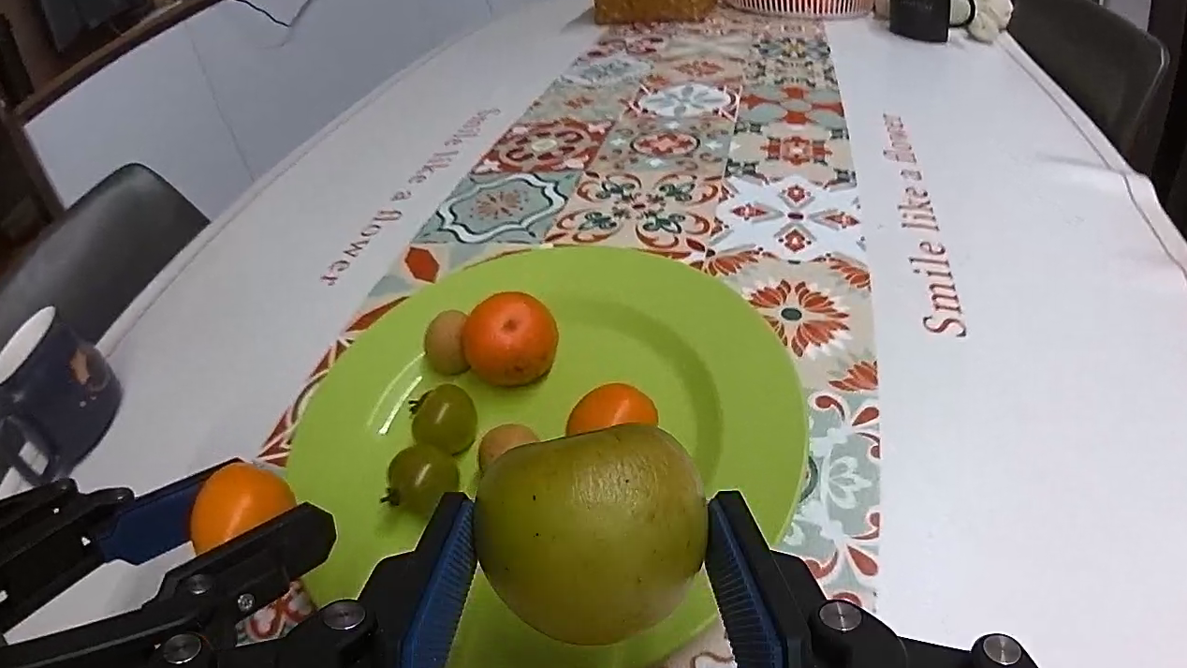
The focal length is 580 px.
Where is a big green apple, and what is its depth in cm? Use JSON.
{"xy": [594, 535], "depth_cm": 9.8}
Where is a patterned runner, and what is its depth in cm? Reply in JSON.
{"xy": [770, 127], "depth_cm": 42.2}
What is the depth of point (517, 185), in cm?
41.0
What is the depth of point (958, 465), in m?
0.199
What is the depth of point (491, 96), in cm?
57.2
